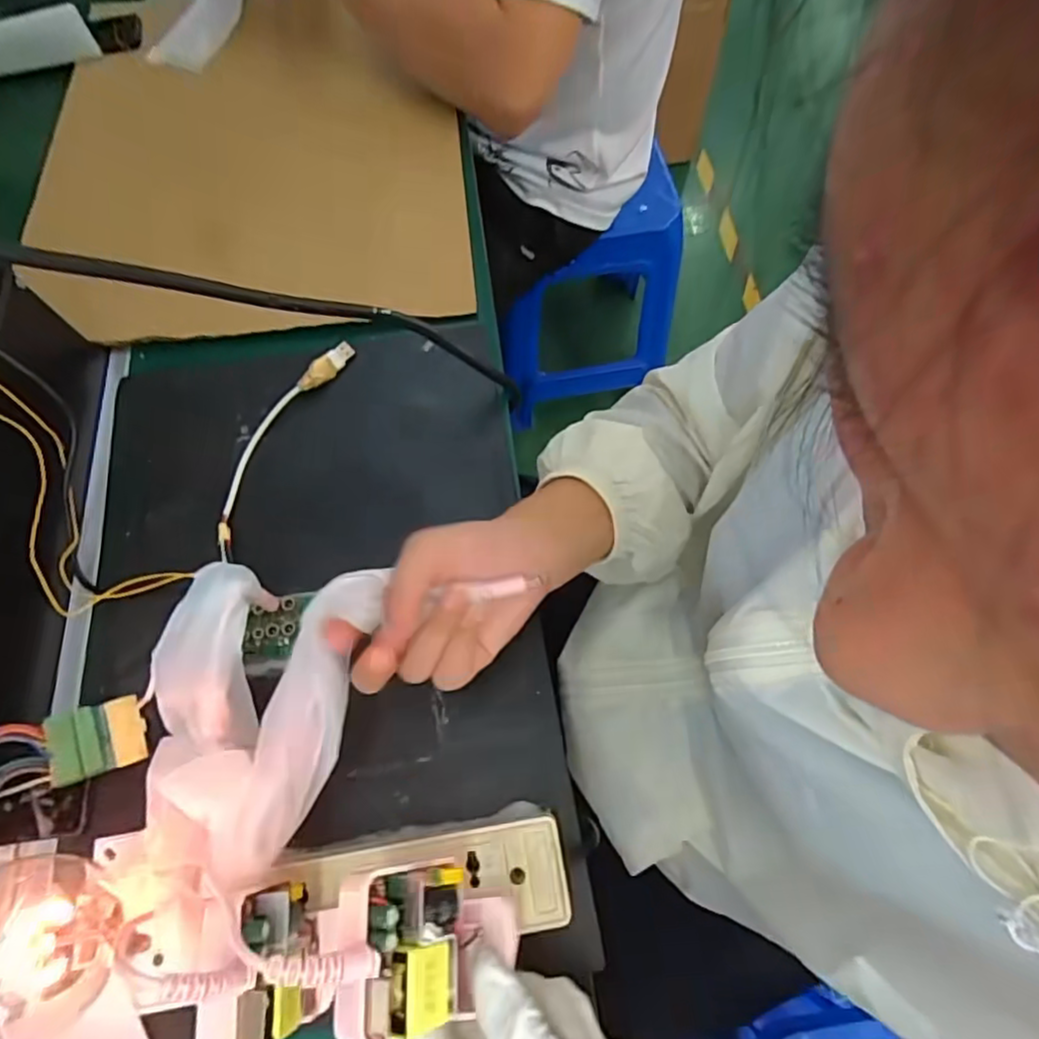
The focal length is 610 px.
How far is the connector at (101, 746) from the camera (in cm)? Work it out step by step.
Opposite edges: (46, 753), (146, 726)
Real size ≈ 6.2 cm
Apparent size = √((146 - 46)² + (753 - 726)²) = 104 px
Distance from the camera = focal length × real size / apparent size = 610 × 6.2 / 104 = 36.4 cm
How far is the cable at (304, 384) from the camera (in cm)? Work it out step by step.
Opposite edges: (347, 342), (218, 550)
Real size ≈ 18.1 cm
Apparent size = √((347 - 218)² + (550 - 342)²) = 245 px
Distance from the camera = focal length × real size / apparent size = 610 × 18.1 / 245 = 45.1 cm
